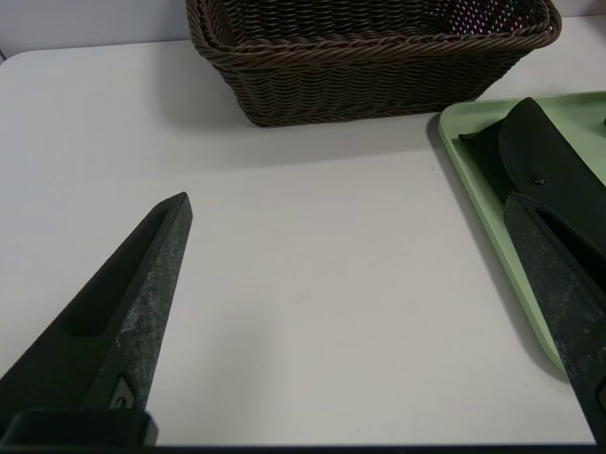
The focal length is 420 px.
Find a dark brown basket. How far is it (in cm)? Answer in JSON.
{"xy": [327, 53], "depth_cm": 29.9}
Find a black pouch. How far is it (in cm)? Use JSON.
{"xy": [526, 159], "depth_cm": 33.2}
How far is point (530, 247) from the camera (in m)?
0.104
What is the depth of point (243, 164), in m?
0.366
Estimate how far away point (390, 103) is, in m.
0.389
